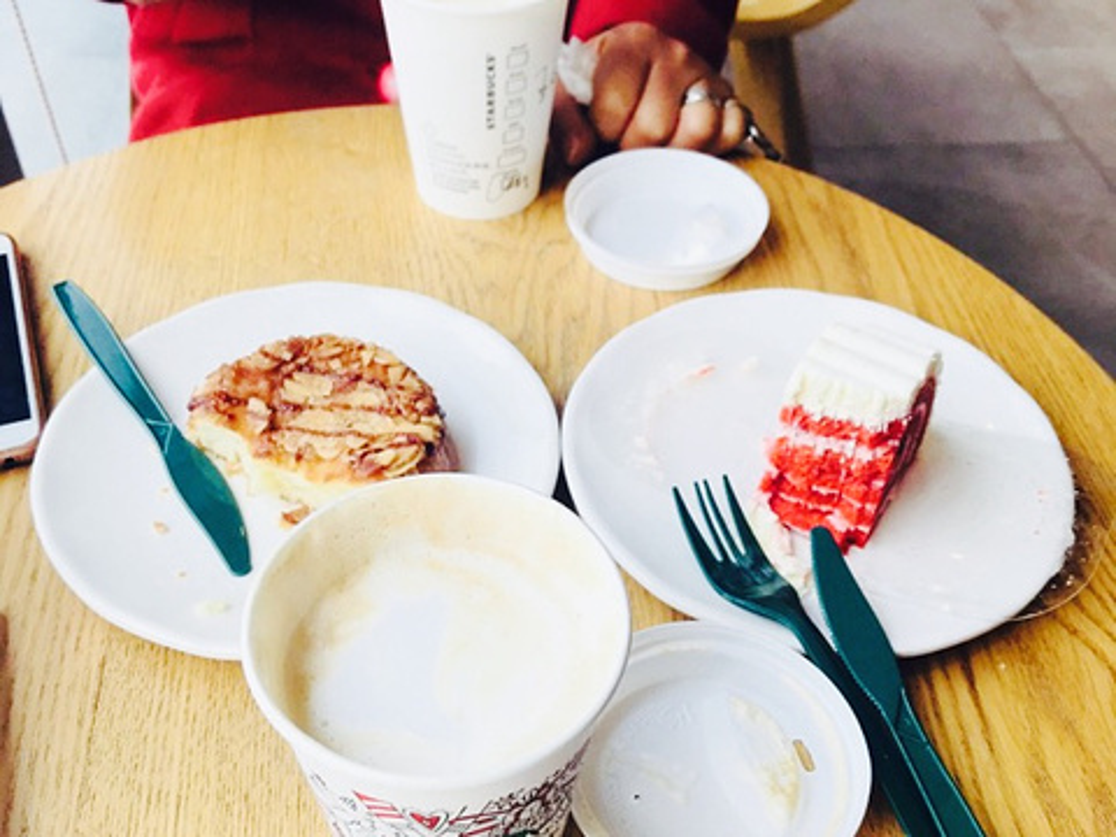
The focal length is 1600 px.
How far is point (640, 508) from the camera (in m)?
0.591
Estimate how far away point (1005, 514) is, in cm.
59.2
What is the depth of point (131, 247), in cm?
69.3
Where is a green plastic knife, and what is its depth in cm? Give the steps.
Location: (163, 428)
Edges: (61, 282), (249, 570)
Size in the image = √((249 - 61)² + (570 - 282)²) = 344 px
True size ≈ 12.6 cm
Depth = focal length × true size / size in the image = 1600 × 12.6 / 344 = 58.6 cm
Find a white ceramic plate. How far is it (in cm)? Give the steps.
Location: (147, 514)
Edges: (40, 538), (505, 342)
Size in the image = √((505 - 40)² + (538 - 342)²) = 505 px
True size ≈ 18.7 cm
Depth = focal length × true size / size in the image = 1600 × 18.7 / 505 = 59.2 cm
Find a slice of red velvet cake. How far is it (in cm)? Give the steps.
Location: (849, 431)
Edges: (803, 531), (891, 335)
Size in the image = √((891 - 803)² + (531 - 335)²) = 215 px
True size ≈ 7.8 cm
Depth = focal length × true size / size in the image = 1600 × 7.8 / 215 = 58.0 cm
